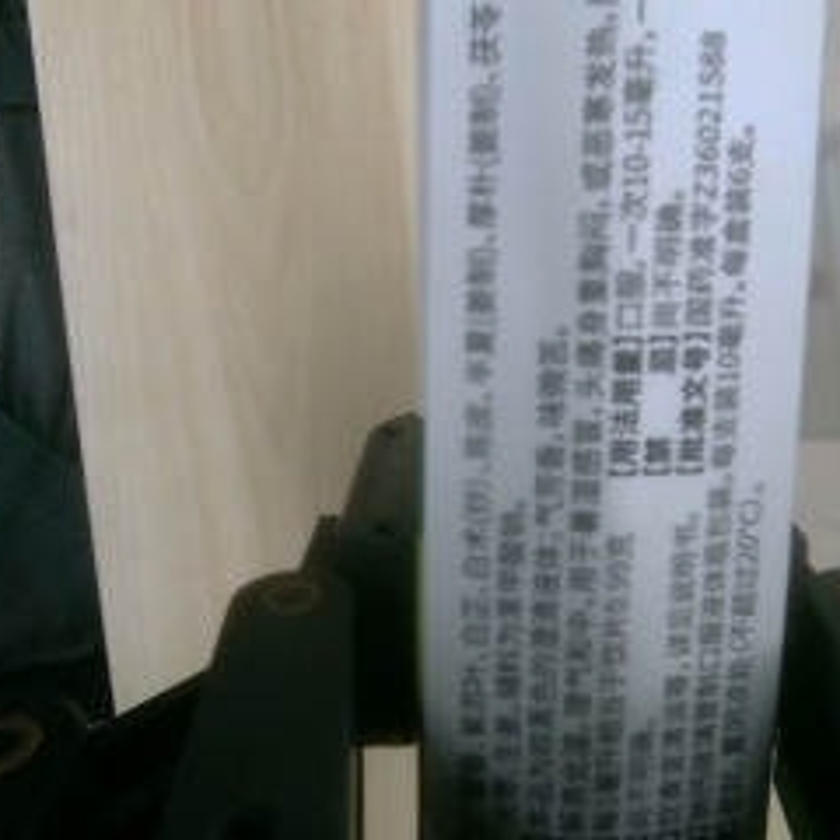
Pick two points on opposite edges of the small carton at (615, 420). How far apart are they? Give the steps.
Real span ≈ 3.2 cm
Edges: (425, 420), (796, 420)
Span in pixels = 796 - 425 = 371 px
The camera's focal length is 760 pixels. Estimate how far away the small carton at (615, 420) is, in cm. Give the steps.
Distance = focal length * real span / span in pixels = 760 * 3.2 / 371 = 6.6 cm
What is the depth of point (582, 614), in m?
0.066
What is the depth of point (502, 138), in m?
0.059
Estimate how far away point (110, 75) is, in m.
0.235
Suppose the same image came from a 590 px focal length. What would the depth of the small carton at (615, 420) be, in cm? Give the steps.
Distance = focal length * real span / span in pixels = 590 * 3.2 / 371 = 5.1 cm
